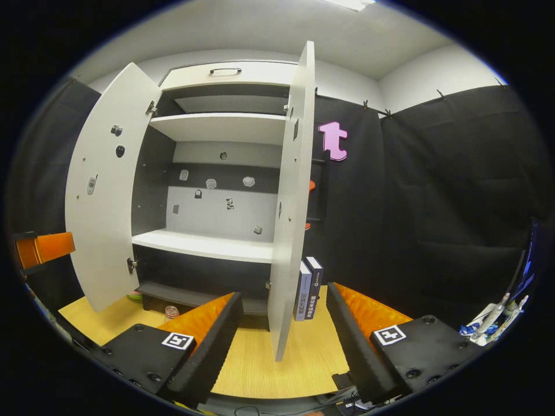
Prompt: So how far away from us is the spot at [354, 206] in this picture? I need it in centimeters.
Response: The depth is 96.9 centimeters.

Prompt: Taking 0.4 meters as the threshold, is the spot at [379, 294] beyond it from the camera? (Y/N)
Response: Y

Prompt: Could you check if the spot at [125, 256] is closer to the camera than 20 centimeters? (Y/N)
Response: N

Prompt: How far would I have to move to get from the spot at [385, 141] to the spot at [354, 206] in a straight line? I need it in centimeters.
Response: Estimated: 56.7 centimeters.

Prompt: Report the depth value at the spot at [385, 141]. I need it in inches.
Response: Estimated at 39.2 inches.

